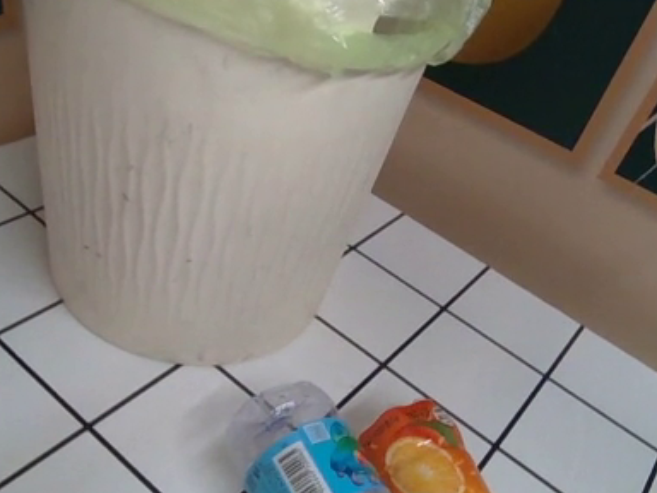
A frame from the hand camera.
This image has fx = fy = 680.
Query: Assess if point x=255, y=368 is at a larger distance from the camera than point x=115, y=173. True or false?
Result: True
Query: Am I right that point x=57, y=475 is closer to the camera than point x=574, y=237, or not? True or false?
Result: True
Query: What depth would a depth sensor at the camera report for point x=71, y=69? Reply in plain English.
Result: From the look of it, point x=71, y=69 is 34.1 cm from the camera.
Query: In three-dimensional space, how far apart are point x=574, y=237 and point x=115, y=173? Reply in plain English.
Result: In the real scene, point x=574, y=237 and point x=115, y=173 are separated by 46.9 cm, point to point.
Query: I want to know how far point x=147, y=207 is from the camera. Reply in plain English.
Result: Point x=147, y=207 is at a depth of 37.6 cm.
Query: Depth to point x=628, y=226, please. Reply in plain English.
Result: From where the picture was taken, point x=628, y=226 is about 64.1 cm away.
